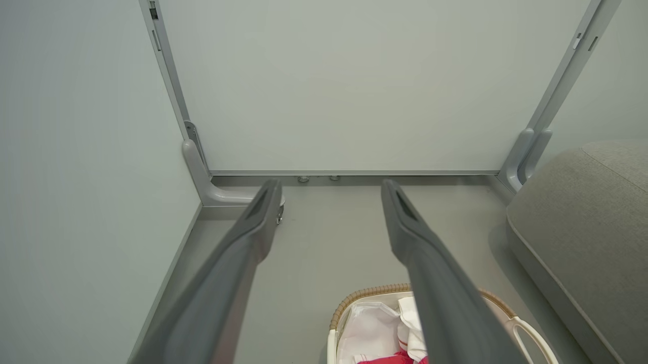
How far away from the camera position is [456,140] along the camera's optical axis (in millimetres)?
725

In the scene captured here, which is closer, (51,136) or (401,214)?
(401,214)

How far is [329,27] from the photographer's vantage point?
0.523m

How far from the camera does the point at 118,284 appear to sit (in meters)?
0.336

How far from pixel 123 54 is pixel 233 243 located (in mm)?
426

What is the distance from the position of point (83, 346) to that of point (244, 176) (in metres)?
0.572

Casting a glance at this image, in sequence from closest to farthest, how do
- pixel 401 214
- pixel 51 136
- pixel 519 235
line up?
pixel 401 214, pixel 51 136, pixel 519 235

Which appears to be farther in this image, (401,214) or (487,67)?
(487,67)

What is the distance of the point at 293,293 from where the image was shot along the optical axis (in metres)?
0.534

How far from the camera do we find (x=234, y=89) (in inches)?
23.10

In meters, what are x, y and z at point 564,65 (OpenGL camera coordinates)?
(0.634, 0.284, -0.613)

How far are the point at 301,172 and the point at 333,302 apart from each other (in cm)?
37.6

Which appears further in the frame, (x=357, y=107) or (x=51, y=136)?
(x=357, y=107)

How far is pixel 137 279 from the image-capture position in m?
0.379

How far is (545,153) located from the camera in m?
0.779

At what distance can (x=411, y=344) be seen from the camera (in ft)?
1.162

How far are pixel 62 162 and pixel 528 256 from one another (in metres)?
0.806

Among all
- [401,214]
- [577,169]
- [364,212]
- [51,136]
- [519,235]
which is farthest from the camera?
[364,212]

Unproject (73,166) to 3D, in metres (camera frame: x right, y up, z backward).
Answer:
(-0.288, 0.009, -0.269)

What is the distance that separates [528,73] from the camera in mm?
615

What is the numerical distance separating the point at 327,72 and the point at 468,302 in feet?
1.937

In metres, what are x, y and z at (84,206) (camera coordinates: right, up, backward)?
(-0.289, -0.039, -0.284)

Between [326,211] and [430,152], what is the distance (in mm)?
359
